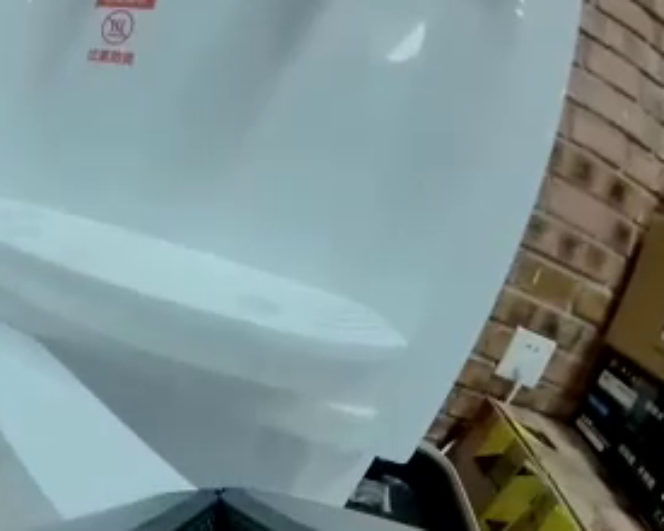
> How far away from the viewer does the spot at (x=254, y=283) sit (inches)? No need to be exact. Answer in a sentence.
Measured from the camera, the spot at (x=254, y=283) is 6 inches away.
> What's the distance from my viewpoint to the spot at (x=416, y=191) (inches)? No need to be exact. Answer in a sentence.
Seen from the camera, the spot at (x=416, y=191) lies at a depth of 6 inches.
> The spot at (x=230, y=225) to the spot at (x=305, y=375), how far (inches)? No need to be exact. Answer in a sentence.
The straight-line distance between the spot at (x=230, y=225) and the spot at (x=305, y=375) is 3 inches.
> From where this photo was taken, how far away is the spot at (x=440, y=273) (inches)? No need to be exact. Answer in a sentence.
From where the picture was taken, the spot at (x=440, y=273) is about 6 inches away.
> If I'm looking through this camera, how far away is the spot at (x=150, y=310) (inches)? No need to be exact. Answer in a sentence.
The distance between the camera and the spot at (x=150, y=310) comes out to 5 inches.
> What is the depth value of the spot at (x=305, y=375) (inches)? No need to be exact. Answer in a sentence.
From the look of it, the spot at (x=305, y=375) is 6 inches from the camera.
